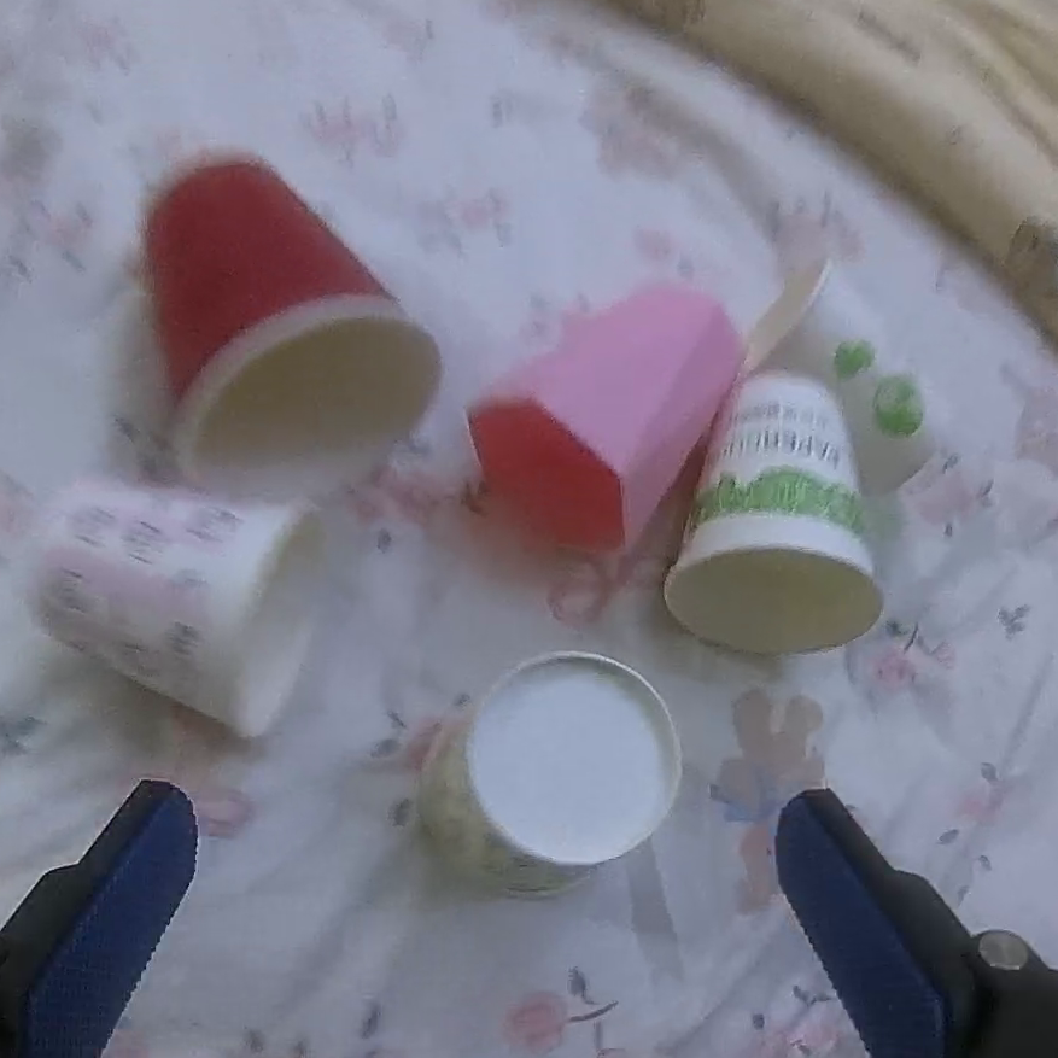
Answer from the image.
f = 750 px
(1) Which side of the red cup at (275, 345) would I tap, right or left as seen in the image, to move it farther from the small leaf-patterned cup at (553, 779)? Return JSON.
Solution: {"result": "right"}
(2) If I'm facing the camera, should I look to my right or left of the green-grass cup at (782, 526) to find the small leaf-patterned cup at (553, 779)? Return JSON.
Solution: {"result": "right"}
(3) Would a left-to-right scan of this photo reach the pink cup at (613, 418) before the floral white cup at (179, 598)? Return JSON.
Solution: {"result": "no"}
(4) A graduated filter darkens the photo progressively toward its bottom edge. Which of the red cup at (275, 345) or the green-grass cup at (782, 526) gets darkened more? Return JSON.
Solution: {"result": "the green-grass cup"}
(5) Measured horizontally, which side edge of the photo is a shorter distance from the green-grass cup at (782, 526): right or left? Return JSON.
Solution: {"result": "right"}
